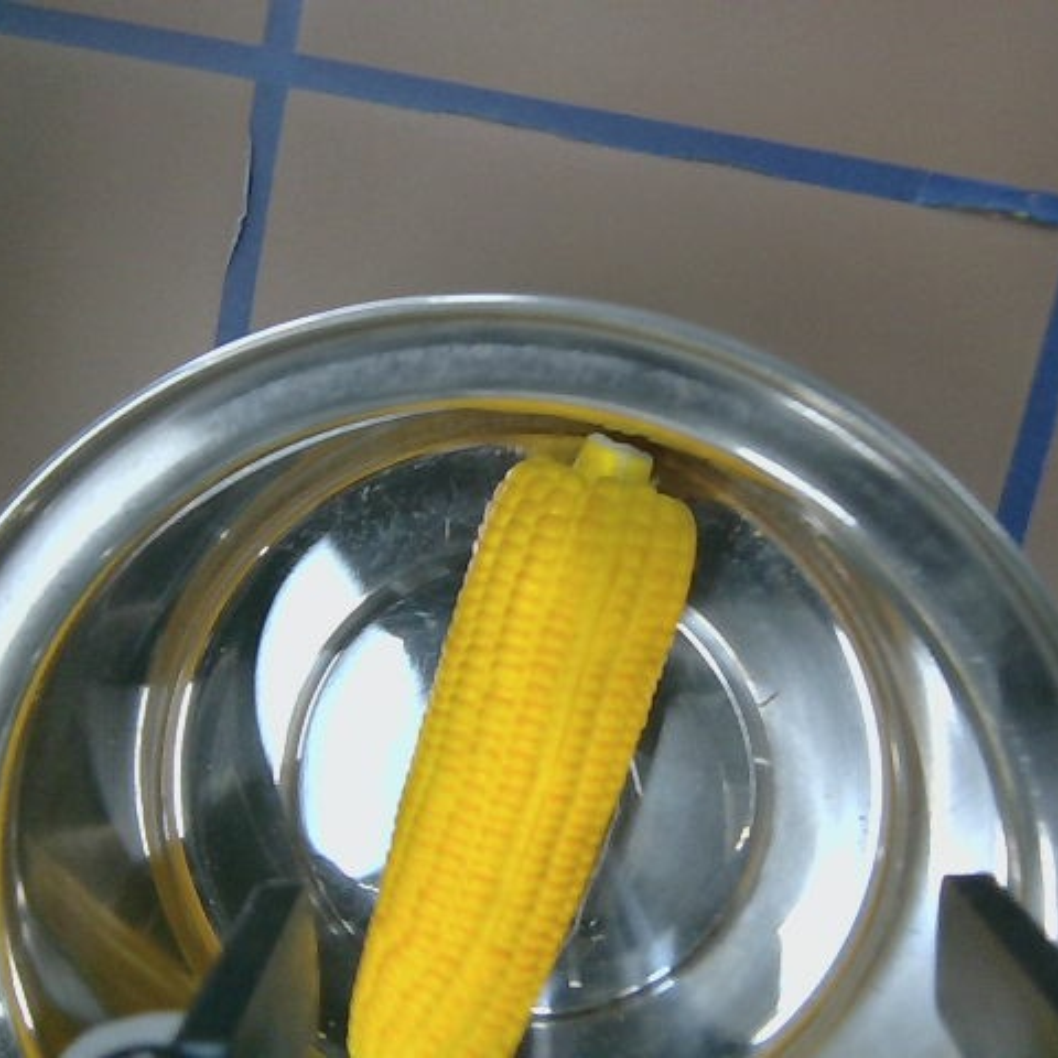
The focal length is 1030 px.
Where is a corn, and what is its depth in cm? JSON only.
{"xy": [574, 589], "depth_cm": 21.8}
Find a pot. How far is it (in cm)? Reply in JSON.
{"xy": [157, 710], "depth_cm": 25.1}
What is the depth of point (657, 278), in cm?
29.9
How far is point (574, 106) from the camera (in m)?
0.293
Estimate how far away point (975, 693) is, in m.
0.189
